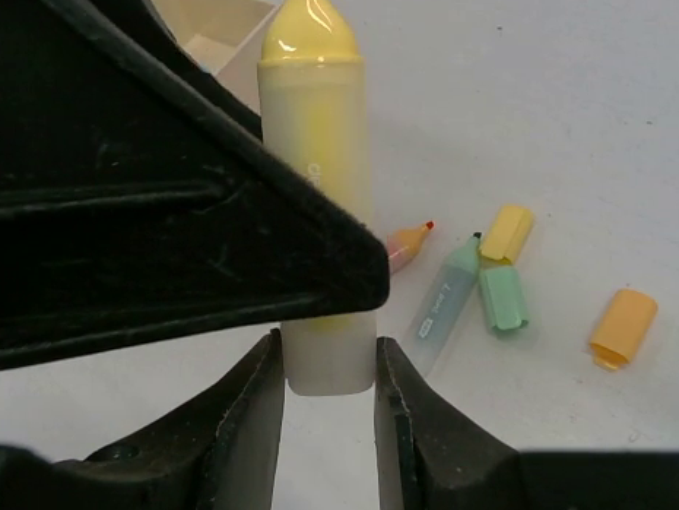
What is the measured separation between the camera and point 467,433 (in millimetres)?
84

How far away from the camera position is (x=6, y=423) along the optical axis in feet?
1.401

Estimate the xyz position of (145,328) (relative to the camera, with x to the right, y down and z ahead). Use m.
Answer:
(-0.032, 0.012, 0.096)

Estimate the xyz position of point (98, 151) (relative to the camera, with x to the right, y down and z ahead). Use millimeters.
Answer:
(-39, -17, 94)

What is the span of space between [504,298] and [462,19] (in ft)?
0.906

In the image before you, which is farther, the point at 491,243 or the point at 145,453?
the point at 491,243

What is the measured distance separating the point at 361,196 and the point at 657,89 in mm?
362

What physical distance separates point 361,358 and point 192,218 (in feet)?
0.191

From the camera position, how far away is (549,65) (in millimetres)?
440

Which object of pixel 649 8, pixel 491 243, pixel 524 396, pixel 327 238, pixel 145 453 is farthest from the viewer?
pixel 649 8

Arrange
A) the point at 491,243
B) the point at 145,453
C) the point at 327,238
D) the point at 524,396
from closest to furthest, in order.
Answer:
the point at 145,453
the point at 327,238
the point at 524,396
the point at 491,243

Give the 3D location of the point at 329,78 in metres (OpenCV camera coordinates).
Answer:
(-0.002, -0.037, 0.121)

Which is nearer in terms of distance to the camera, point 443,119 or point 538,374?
point 538,374

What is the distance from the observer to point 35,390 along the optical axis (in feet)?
1.423

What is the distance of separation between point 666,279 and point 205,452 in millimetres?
330

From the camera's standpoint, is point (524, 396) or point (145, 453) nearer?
point (145, 453)

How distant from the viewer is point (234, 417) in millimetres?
91

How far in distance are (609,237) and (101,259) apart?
0.331 metres

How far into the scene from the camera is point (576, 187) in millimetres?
379

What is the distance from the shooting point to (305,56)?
4.73 inches

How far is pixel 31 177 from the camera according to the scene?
9.3 cm

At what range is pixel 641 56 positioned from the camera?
0.417m

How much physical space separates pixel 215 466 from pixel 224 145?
2.03 inches
